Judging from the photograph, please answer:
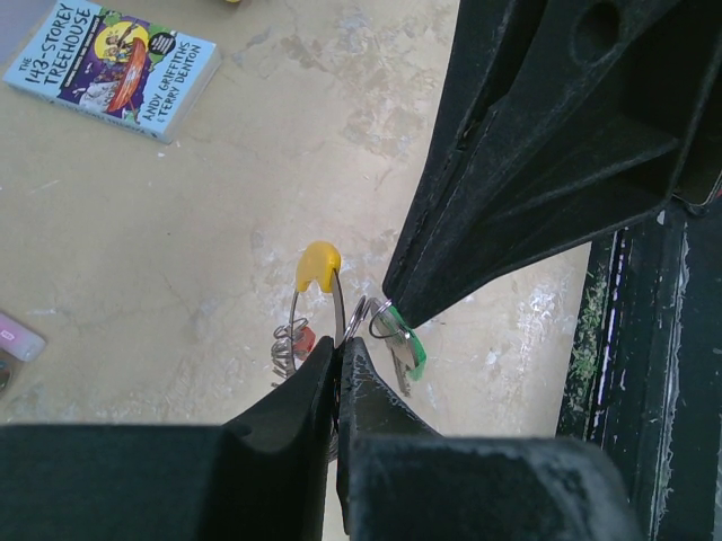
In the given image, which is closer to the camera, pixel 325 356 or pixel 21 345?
pixel 325 356

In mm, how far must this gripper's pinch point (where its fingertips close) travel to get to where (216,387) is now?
289

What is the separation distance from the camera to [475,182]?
0.099 m

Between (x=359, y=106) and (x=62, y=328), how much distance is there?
0.384m

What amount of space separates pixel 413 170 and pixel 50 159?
0.392 metres

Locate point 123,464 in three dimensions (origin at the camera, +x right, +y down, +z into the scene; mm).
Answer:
(-18, 14, 32)

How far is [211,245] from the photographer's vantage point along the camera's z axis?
17.40 inches

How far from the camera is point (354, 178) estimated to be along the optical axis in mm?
476

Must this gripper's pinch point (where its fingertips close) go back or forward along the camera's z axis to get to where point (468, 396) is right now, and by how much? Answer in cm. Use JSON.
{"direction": "forward", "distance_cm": 25.6}

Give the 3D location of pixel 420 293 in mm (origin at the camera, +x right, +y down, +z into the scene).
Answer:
(14, 5, 116)

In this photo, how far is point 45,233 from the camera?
1.436ft

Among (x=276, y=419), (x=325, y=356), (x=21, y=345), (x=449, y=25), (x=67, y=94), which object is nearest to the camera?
(x=276, y=419)

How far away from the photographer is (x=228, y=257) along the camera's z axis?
43.8cm

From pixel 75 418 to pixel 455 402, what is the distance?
1.107 ft

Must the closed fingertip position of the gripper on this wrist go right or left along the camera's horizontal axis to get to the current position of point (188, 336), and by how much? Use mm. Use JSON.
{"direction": "left", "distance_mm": 158}

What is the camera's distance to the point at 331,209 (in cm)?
46.2

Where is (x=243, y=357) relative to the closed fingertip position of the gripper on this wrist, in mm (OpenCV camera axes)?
(-106, 52, 257)

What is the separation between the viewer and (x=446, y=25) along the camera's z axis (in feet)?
1.840

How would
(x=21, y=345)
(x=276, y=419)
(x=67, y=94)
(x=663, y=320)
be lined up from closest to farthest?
(x=276, y=419)
(x=21, y=345)
(x=663, y=320)
(x=67, y=94)

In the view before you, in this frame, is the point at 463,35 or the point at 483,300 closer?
the point at 463,35

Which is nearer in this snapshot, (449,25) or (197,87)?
(197,87)

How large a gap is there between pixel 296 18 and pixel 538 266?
1.400 ft

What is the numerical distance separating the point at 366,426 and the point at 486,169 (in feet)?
0.197

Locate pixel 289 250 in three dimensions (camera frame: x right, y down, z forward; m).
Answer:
(-0.078, -0.024, 0.444)

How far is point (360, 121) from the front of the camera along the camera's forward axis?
0.503 m

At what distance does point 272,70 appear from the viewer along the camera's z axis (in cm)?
52.2

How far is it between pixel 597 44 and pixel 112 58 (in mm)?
567
